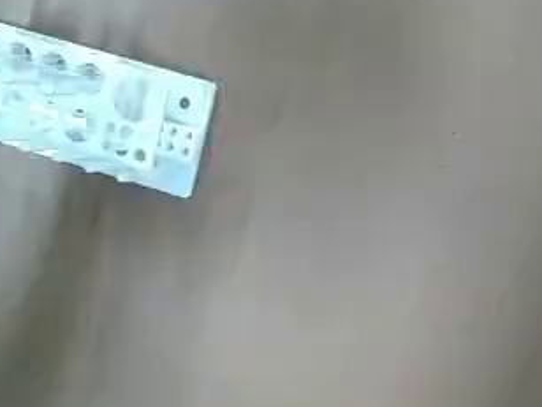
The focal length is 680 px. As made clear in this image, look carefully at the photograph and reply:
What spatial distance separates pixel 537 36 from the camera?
1.636 feet

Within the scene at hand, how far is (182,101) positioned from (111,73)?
0.202 ft

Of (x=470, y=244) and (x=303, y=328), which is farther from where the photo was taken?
(x=303, y=328)

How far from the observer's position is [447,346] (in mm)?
544

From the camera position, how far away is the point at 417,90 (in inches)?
20.80

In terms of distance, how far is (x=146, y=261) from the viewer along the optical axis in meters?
0.608

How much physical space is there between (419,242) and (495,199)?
69mm

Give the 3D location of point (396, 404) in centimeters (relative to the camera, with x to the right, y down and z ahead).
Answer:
(10.6, 16.8, 56.1)

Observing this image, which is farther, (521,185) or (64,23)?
(64,23)

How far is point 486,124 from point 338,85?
12.1cm

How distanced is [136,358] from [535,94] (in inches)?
16.01

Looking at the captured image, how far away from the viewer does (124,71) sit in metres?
0.578

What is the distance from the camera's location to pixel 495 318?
53.1 cm

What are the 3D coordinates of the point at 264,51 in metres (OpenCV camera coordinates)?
(-0.003, -0.123, 0.559)

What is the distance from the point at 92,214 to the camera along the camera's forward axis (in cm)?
61.7

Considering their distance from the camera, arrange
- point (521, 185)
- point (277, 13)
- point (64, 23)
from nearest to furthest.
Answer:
point (521, 185), point (277, 13), point (64, 23)

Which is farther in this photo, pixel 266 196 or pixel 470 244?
pixel 266 196

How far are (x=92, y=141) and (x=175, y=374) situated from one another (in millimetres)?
211

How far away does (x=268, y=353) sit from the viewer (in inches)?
23.13

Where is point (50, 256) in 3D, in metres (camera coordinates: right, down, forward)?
(-0.191, 0.047, 0.633)

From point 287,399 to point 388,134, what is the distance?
24.1cm

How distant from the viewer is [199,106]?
571 mm

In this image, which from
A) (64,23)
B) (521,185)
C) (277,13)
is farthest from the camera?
(64,23)
